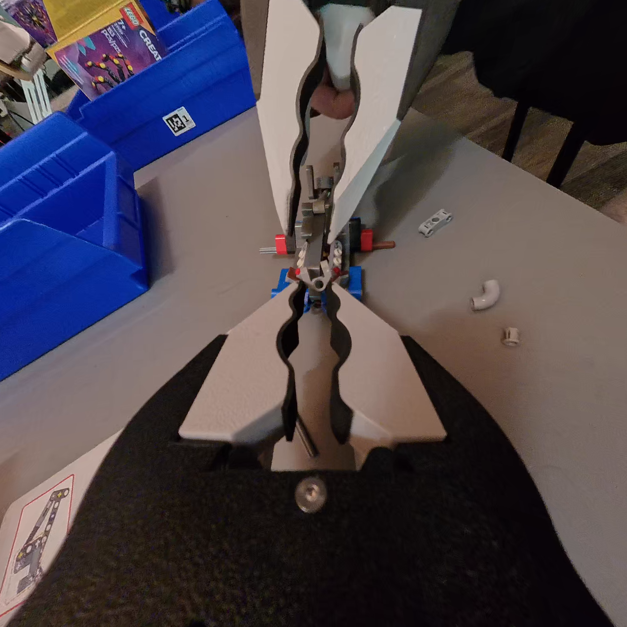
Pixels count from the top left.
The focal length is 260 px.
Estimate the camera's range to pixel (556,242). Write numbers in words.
one hundred fifty-seven millimetres
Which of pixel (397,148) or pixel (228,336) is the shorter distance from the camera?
pixel (228,336)
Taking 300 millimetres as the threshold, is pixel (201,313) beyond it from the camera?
no
